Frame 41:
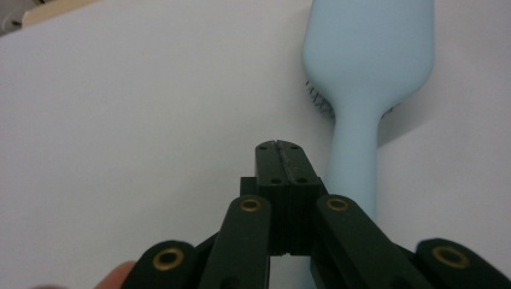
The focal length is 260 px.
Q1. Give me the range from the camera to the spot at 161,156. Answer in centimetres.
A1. 19.0

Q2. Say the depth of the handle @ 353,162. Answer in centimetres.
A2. 12.0

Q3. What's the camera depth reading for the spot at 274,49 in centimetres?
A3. 23.2

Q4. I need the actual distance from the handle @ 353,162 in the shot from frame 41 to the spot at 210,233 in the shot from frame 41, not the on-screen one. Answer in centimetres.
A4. 9.2

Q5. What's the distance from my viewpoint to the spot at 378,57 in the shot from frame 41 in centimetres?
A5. 15.9

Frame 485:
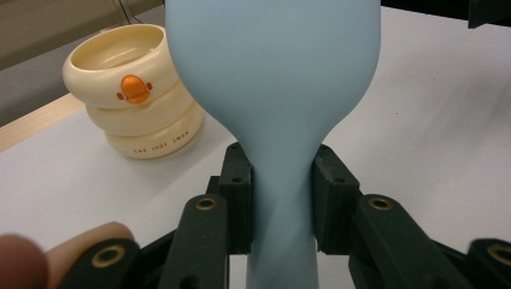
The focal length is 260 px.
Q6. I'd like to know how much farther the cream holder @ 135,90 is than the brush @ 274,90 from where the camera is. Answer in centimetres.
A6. 13.0

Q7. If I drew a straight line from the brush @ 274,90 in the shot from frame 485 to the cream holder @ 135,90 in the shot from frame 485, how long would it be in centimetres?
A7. 16.5

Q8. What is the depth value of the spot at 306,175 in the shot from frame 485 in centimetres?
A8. 8.8

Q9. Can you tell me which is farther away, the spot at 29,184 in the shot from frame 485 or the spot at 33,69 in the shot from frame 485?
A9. spot at 33,69 in the shot from frame 485

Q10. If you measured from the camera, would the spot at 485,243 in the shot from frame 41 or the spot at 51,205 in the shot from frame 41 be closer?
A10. spot at 485,243 in the shot from frame 41

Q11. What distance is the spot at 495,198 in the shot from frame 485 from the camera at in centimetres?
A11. 20.4

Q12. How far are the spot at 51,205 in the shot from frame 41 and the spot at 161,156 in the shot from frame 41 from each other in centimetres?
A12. 8.3

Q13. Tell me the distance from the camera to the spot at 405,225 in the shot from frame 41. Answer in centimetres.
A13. 14.2

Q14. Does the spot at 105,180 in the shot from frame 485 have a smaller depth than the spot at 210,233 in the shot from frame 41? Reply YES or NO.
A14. NO

